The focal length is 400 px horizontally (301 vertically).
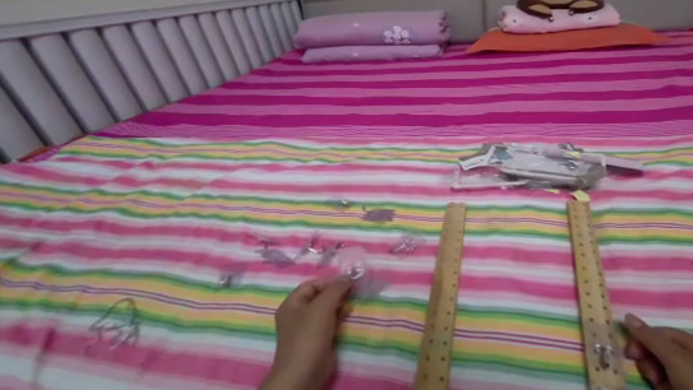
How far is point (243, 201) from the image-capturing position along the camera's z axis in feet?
2.743

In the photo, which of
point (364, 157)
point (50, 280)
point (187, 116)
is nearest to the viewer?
point (50, 280)

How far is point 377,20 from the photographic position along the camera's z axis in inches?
61.49

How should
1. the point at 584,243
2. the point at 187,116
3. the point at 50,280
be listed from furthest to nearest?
the point at 187,116 > the point at 50,280 > the point at 584,243

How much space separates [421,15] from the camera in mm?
1512

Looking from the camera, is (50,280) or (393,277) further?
(50,280)

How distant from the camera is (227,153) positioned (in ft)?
3.362

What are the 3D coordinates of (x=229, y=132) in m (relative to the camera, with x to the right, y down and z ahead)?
(-0.311, -0.224, 1.138)

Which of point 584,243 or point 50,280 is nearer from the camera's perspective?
point 584,243

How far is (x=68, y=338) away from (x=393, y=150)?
0.593m

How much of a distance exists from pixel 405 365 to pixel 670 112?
91.1cm

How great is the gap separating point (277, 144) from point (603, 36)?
56.85 inches

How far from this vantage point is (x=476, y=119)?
0.962 metres

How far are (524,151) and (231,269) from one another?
0.539 meters

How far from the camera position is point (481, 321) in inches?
19.68

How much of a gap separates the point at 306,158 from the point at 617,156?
2.126ft

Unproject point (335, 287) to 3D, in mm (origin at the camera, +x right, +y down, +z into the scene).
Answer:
(-7, 127, 509)

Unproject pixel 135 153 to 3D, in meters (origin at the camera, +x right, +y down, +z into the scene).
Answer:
(-0.518, -0.148, 1.123)

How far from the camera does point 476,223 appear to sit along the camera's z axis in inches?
24.79

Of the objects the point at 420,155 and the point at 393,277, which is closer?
the point at 393,277

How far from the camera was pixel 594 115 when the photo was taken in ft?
2.871

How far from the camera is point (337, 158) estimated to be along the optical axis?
2.977 feet

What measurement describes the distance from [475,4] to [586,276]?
1.876 metres
